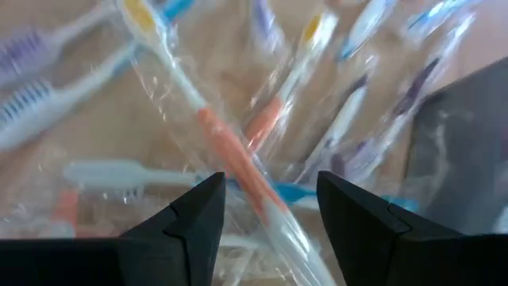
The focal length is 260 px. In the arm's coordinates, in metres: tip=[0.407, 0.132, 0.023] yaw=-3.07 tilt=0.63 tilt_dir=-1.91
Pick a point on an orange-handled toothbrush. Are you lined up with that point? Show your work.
Orange-handled toothbrush: at (230, 155)
Going straight down, the gripper lands at: (269, 185)
Gap right in the image: about -0.018 m
Gap up in the image: about 0.013 m
Image right, in the arm's axes = (cos(yaw), sin(yaw)) = (cos(-3.07), sin(-3.07)) = (-0.997, -0.072)
Image up, in the arm's axes = (-sin(yaw), cos(yaw)) = (0.072, -0.997)
Move = gap right * image right + gap up * image up = -0.018 * (-0.997, -0.072) + 0.013 * (0.072, -0.997) = (0.019, -0.012) m
New position = tip + move = (0.407, 0.132) + (0.019, -0.012) = (0.426, 0.120) m
Length of the move = sqrt(0.019^2 + (-0.012)^2) = 0.022 m
Lined up (within 0.02 m)? 0.022 >= 0.02, so no
